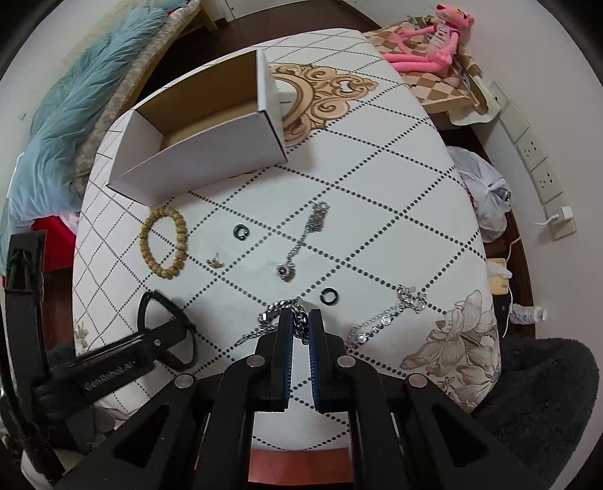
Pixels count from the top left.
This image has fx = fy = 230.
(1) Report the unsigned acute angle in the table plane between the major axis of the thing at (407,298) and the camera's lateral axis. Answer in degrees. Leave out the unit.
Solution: 26
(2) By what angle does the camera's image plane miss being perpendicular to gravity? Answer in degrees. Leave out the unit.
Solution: 18
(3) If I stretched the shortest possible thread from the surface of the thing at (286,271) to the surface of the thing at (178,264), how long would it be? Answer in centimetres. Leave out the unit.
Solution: 9.3
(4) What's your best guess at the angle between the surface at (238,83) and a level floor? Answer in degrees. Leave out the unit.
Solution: 87
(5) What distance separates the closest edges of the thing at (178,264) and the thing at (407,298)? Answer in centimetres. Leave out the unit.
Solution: 16.1
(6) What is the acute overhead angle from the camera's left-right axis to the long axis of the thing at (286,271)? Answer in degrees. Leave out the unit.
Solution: 59
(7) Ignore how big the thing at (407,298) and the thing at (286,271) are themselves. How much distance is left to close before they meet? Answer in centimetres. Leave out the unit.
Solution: 6.1
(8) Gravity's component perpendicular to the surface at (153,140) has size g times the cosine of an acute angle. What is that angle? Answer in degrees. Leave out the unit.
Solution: 88
